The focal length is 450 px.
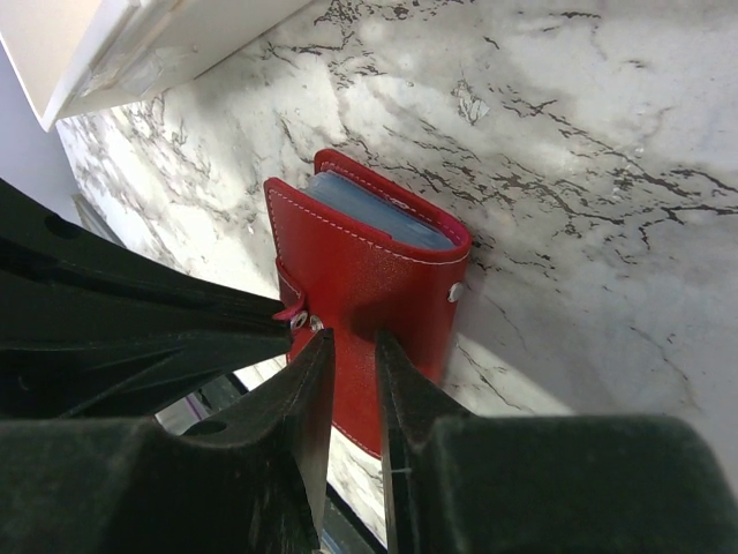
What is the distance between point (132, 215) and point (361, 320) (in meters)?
0.381

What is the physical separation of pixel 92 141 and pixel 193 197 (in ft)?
0.786

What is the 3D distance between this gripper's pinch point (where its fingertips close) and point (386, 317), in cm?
1.5

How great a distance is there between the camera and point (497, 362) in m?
0.146

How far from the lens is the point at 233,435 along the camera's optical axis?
0.068 m

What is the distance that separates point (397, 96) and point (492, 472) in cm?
12.2

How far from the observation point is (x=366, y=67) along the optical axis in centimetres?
13.7

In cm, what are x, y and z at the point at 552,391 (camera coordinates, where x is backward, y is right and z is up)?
(-13.3, 5.3, -3.3)

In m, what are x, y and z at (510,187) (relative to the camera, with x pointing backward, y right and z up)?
(-0.117, 0.036, 0.024)

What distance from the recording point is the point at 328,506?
34.3cm

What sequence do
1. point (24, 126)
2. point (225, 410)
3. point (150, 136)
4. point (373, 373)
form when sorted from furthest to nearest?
point (24, 126)
point (150, 136)
point (373, 373)
point (225, 410)

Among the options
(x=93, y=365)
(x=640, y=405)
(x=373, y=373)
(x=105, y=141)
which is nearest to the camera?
(x=640, y=405)

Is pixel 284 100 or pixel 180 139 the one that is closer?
pixel 284 100

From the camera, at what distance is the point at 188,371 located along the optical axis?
15.9 cm

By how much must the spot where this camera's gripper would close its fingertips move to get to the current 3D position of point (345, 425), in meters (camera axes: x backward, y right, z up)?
(-0.040, -0.006, -0.041)

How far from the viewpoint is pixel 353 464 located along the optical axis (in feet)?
0.890

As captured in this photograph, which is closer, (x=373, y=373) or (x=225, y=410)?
(x=225, y=410)

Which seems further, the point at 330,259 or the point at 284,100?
the point at 284,100

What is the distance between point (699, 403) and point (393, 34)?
0.121 metres

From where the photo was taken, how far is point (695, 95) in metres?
0.081

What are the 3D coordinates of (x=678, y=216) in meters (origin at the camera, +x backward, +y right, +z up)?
(-0.090, 0.062, 0.013)

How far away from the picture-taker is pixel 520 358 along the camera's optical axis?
0.137 m

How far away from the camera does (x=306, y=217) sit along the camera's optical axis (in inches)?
5.70

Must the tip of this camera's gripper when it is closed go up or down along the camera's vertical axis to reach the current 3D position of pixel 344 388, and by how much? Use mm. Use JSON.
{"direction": "down", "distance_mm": 23}

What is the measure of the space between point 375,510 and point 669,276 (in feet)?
0.776

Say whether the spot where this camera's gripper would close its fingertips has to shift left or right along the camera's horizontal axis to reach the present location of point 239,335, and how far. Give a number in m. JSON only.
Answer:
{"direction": "left", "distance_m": 0.039}

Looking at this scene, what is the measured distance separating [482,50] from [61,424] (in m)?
0.111
